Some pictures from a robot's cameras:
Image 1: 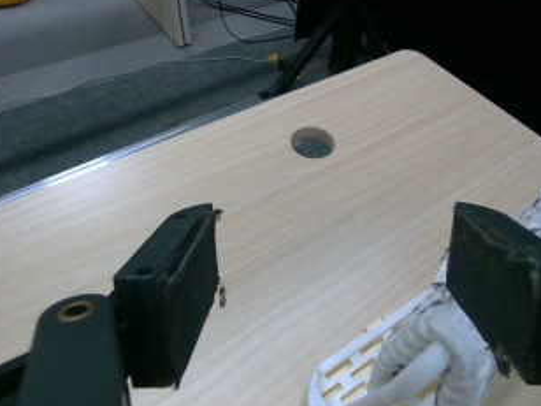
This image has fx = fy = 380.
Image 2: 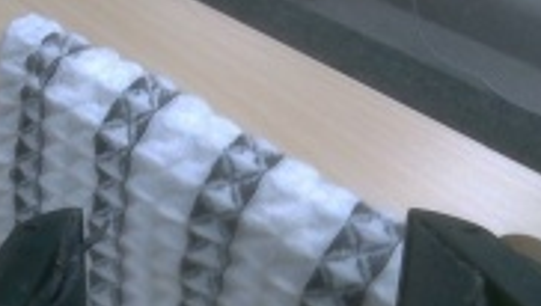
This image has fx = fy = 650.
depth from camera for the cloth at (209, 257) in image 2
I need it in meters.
0.164 meters
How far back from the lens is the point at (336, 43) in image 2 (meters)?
1.761 meters
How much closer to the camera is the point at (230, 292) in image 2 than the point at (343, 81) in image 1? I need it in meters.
0.325 meters
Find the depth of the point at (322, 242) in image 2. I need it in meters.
0.143 meters
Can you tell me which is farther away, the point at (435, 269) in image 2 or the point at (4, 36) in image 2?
the point at (4, 36) in image 2
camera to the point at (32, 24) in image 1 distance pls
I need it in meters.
1.690 meters
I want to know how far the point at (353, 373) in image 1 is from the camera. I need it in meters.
0.271 meters
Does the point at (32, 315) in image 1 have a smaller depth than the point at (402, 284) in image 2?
no
